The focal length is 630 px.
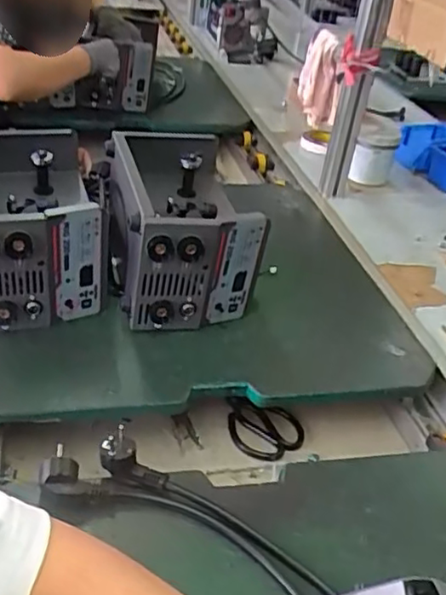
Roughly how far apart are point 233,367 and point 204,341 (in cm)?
6.2

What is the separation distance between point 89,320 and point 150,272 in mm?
118

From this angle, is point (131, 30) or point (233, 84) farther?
point (233, 84)

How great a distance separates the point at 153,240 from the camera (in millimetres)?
730

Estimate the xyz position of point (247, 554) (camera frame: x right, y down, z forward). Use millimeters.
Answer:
(22, 235, 567)

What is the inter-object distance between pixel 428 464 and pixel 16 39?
1144 millimetres

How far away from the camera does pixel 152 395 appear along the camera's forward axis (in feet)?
2.371

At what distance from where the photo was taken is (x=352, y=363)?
0.826 metres

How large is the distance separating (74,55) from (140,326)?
68.3cm

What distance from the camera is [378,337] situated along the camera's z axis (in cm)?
89.1

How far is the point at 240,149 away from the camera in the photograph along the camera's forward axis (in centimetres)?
149.6

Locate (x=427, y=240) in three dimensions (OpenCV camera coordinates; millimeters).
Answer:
(359, -99, 1124)

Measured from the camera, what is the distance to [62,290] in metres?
0.780

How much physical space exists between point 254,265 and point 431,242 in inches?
17.07

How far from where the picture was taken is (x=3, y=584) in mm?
275

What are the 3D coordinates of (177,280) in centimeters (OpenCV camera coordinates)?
(-5.7, -2.0, 77.6)

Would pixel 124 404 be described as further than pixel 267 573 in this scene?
Yes

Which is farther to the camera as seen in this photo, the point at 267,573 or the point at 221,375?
the point at 221,375

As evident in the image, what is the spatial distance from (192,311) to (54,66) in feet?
2.156

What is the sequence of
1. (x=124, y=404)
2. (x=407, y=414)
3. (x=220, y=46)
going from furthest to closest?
(x=220, y=46) > (x=407, y=414) > (x=124, y=404)

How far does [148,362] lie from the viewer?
0.770 meters

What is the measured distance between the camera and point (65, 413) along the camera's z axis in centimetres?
68.8

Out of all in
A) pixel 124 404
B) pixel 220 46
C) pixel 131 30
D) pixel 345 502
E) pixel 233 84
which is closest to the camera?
pixel 345 502
